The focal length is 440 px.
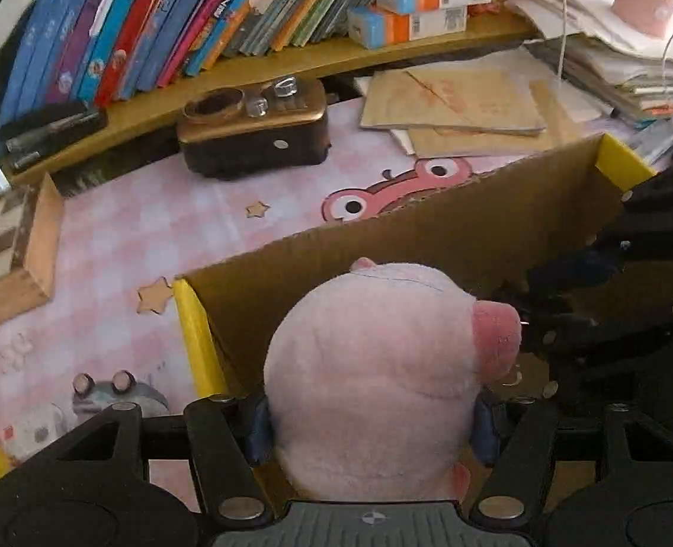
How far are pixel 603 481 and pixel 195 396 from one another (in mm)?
247

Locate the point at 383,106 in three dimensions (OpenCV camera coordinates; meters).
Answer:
(0.047, -0.174, 0.439)

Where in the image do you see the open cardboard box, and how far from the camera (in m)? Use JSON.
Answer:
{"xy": [446, 231], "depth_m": 0.209}

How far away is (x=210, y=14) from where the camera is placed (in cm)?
41.7

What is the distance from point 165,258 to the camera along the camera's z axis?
0.341 m

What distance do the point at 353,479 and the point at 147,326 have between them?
0.788 ft

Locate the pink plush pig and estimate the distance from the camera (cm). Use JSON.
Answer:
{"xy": [382, 373], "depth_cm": 10.2}

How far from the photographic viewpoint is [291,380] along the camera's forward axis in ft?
0.356

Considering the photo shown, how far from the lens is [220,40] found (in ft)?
1.478

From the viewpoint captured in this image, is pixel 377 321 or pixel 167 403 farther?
pixel 167 403

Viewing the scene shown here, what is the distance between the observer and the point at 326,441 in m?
0.105

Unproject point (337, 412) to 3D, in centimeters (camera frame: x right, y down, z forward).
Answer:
(0.0, 3.3, 10.3)

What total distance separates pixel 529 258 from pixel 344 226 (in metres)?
0.139

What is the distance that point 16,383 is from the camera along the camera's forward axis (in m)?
0.275

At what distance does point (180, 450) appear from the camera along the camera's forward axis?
0.298 feet

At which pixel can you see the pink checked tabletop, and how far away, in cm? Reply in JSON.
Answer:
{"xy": [108, 247], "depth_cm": 35.7}

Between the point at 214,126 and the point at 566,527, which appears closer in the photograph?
the point at 566,527

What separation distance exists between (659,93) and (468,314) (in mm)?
485

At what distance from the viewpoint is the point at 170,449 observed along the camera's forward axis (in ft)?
0.296

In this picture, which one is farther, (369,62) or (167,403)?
(369,62)
